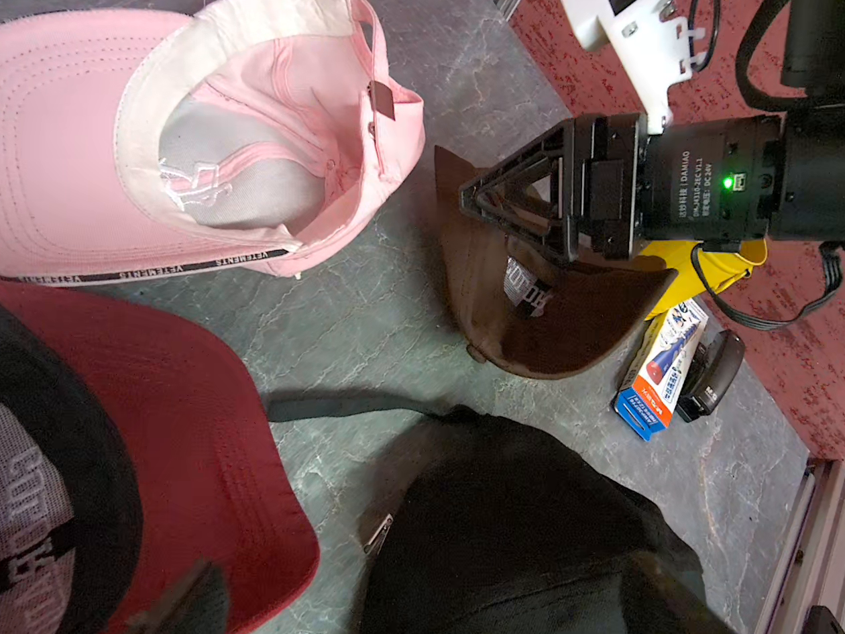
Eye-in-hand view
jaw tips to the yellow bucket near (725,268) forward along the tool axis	316 millimeters
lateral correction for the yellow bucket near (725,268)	right
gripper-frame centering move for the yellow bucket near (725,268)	right 268 millimeters and down 52 millimeters
